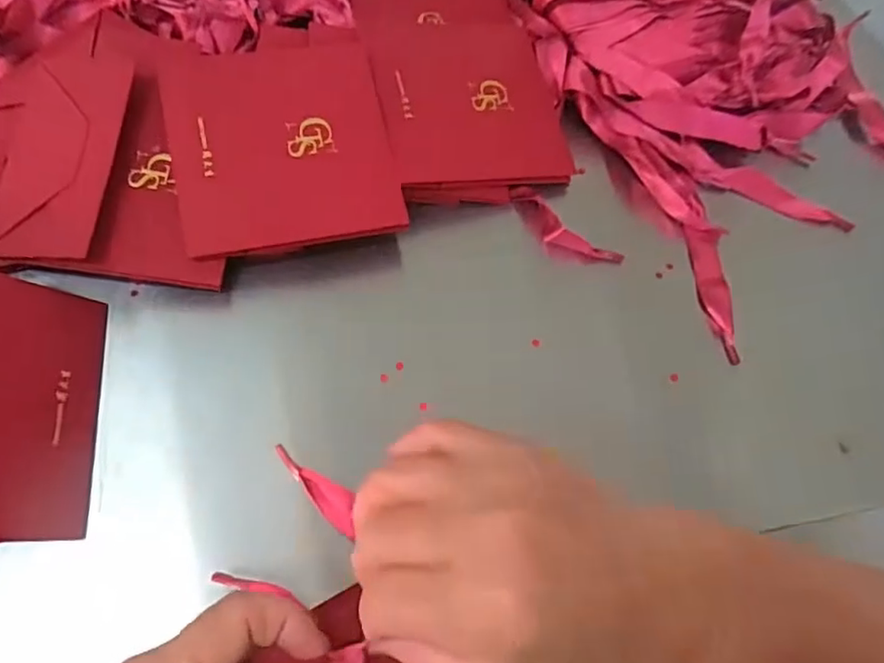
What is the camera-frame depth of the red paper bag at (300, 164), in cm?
38.7
